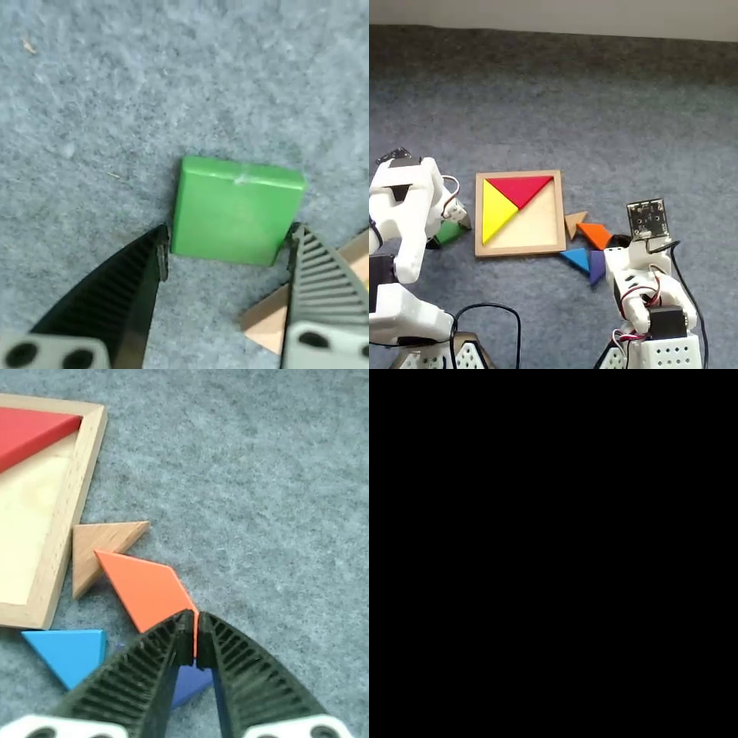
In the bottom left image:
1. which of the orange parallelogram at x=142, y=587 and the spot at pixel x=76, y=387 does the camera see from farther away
spot at pixel x=76, y=387
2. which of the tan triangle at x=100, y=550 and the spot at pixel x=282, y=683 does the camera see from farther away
tan triangle at x=100, y=550
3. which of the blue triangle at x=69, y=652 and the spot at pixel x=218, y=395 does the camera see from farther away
spot at pixel x=218, y=395
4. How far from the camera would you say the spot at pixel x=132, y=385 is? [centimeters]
21
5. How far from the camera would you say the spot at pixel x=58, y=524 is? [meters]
0.17
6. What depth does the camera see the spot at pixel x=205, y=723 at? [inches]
6
